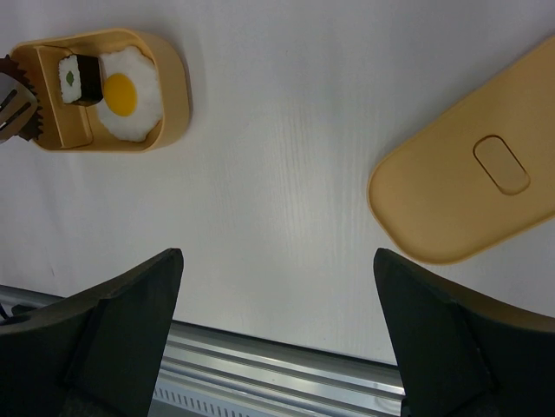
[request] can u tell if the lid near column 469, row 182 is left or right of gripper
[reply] right
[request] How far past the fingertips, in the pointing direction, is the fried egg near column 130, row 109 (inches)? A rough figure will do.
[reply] 8
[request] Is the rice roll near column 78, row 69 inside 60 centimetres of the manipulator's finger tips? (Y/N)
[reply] Y
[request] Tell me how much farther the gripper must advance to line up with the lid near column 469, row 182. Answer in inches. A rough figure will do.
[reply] 4
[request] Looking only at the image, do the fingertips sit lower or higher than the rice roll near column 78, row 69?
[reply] lower
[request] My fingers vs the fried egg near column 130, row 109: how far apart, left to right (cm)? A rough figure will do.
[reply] 14 left
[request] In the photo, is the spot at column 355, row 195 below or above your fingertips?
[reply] above
